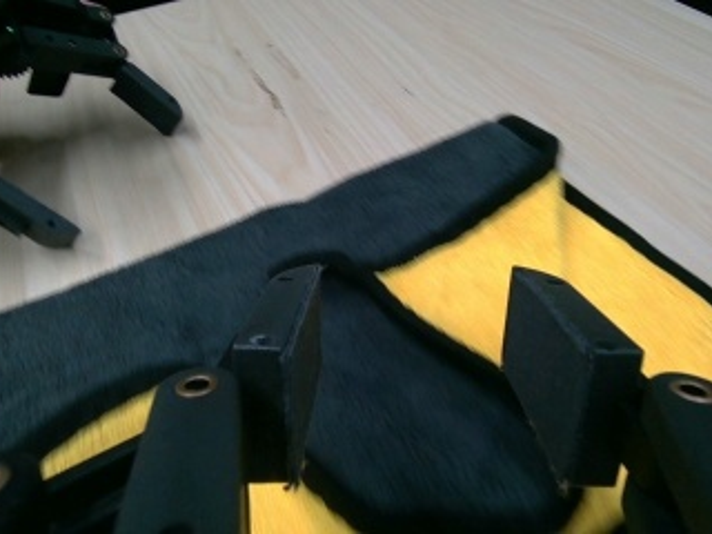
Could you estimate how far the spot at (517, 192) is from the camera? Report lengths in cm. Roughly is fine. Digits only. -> 23
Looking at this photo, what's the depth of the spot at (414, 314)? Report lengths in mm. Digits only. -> 198
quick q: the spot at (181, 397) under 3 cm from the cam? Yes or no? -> No
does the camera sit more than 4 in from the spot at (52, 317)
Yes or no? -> Yes
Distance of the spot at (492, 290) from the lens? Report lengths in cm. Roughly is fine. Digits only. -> 20
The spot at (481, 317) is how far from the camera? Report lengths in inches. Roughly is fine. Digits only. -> 8
